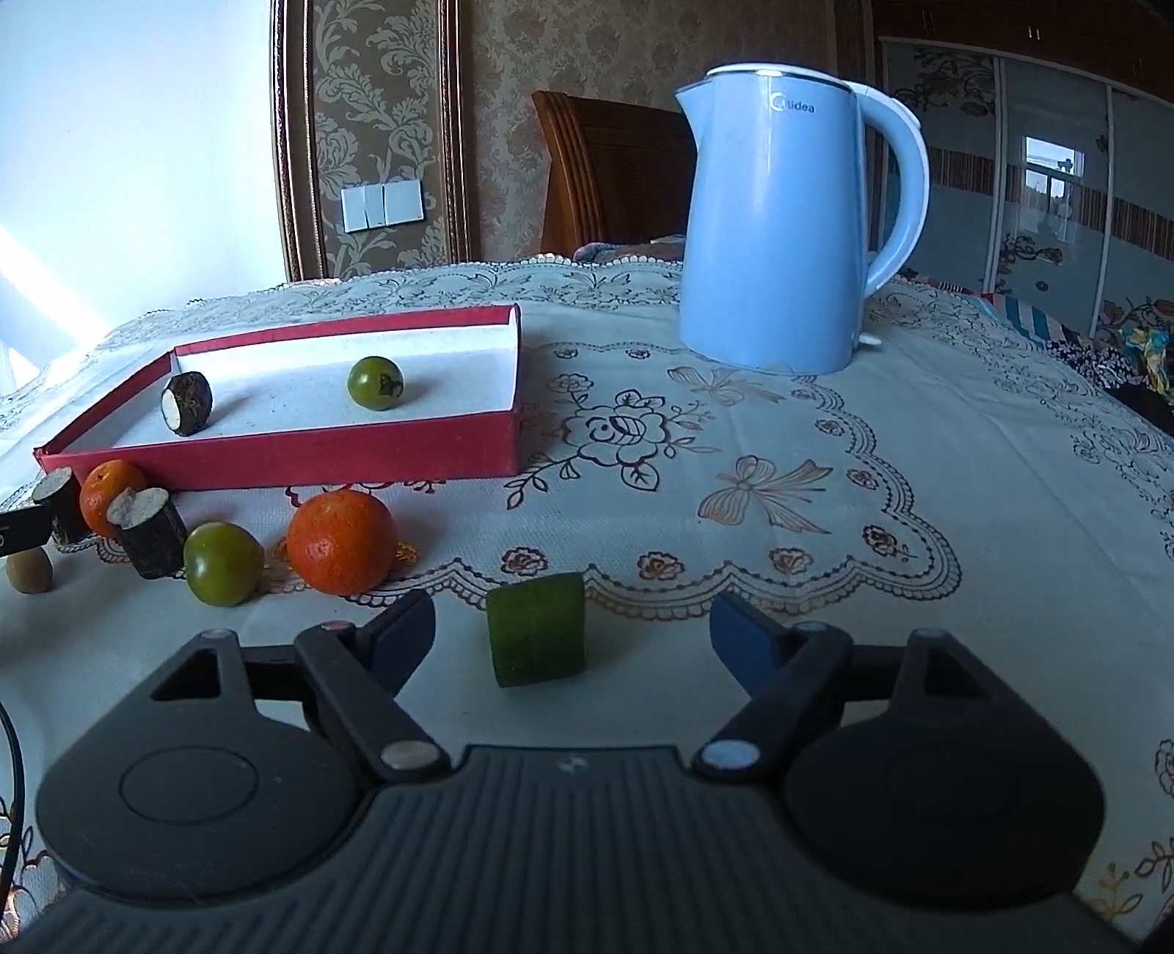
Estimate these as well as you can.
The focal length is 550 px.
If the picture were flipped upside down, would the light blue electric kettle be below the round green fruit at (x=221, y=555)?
yes

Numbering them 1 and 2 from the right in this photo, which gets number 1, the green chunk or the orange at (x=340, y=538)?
the green chunk

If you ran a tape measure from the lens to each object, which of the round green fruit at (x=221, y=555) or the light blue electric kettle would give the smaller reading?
the round green fruit

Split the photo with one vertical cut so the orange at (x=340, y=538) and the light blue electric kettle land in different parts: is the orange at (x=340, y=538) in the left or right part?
left

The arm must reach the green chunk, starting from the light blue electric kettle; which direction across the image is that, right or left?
left

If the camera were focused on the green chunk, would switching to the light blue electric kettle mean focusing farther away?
yes

